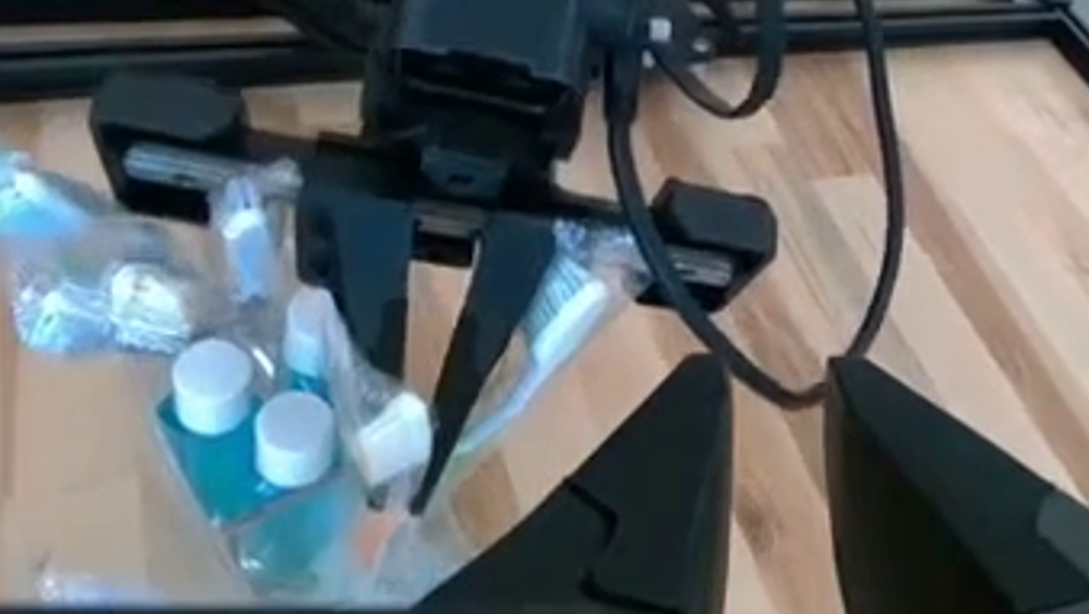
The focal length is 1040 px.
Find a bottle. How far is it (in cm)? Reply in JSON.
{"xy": [203, 413], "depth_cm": 31.3}
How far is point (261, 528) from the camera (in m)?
0.310
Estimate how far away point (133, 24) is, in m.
0.527
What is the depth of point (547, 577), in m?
0.061
